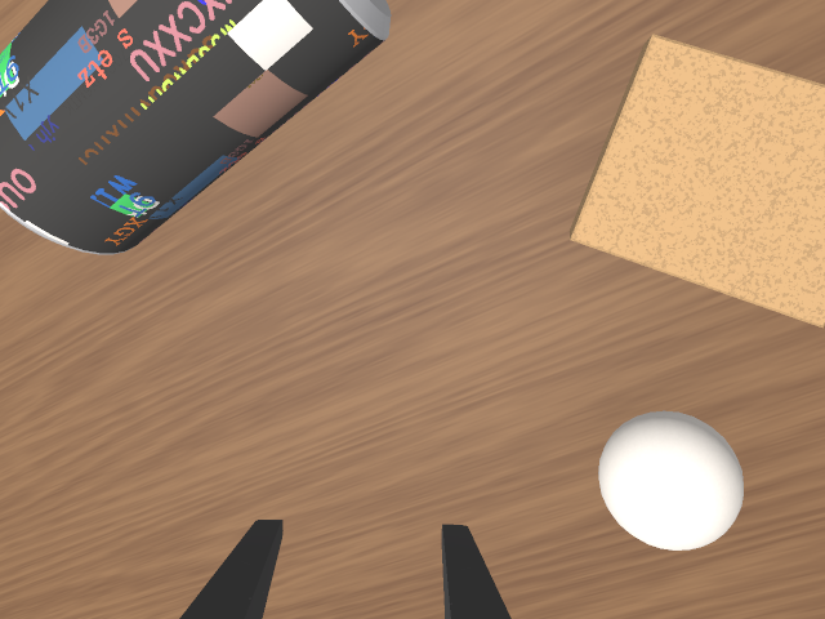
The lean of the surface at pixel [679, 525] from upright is 82°.
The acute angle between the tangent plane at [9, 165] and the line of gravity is 82°.
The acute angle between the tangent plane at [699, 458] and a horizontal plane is 50°.
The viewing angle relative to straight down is 20°.
